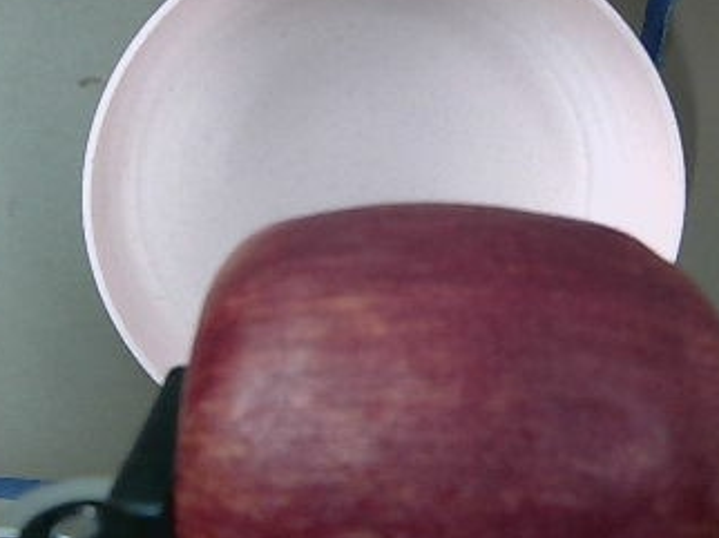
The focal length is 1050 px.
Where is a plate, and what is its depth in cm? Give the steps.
Pixel: (385, 108)
Endpoints: (83, 186), (643, 53)
Apparent size = √((643 − 83)² + (186 − 53)²) = 576 px
Actual size ≈ 18.3 cm
Distance from the camera = focal length × actual size ÷ apparent size = 1050 × 18.3 ÷ 576 = 33.4 cm
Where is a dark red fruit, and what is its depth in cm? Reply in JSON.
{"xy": [470, 445], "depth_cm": 10.9}
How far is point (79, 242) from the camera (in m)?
0.372
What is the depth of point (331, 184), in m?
0.363
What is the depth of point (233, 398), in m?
0.118
